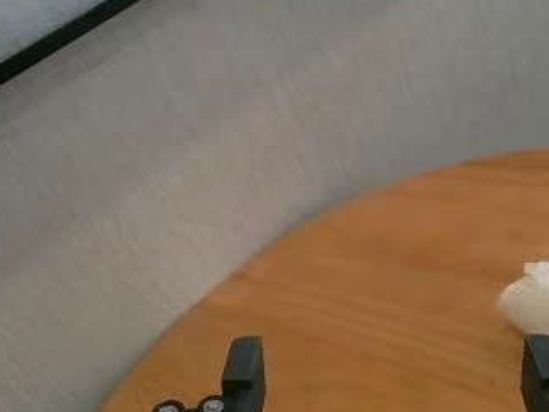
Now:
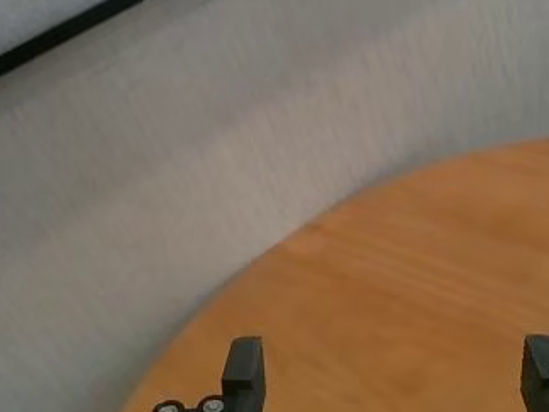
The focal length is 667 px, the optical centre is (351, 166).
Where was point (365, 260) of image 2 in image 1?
[290, 305]
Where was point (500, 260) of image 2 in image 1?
[422, 291]
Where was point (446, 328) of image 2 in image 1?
[373, 367]
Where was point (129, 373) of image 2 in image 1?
out of view
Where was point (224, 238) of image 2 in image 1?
[146, 298]
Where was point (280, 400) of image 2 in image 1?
out of view
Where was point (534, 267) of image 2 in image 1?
[455, 294]
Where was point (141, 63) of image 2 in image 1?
[36, 130]
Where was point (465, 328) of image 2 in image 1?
[391, 365]
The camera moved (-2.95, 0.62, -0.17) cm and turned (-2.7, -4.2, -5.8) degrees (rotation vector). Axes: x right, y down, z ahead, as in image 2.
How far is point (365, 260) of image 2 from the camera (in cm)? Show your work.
Match in image 1: (290, 305)
Lens distortion: small
Corrected for the turn = (290, 305) rotated by (2.7, 4.2, 5.8) degrees = (327, 268)
Parallax in x = 327 - 365 = -38 px
Pixels from centre = 327 - 351 = -24 px
Depth = (focal length × move right - pixels from centre × move ahead) / parallax = (667 × (-2.95) - (-24) × (-0.17)) / (-38) = (-1967.65 - 4.08) / (-38) = -1971.73 / (-38) = 51.9 cm
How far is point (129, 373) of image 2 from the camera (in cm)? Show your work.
Match in image 1: out of view, so can't triangulate
Depth ≈ 54.7 cm
